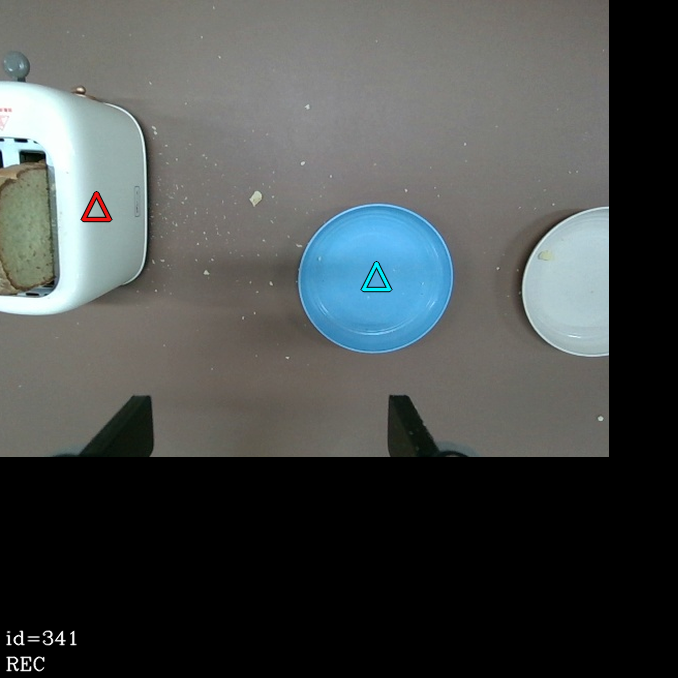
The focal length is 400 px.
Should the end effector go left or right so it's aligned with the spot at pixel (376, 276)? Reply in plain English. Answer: The spot at pixel (376, 276) lies to the gripper's right.
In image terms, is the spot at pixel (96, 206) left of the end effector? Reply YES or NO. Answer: YES.
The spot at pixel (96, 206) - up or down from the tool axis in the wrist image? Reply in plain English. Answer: For pointing at the spot at pixel (96, 206), the required shift in the wrist image is up.
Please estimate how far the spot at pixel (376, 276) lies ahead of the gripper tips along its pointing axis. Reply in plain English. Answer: Moving straight along its axis, the tool tip reaches the level of the spot at pixel (376, 276) after 0.370 m.
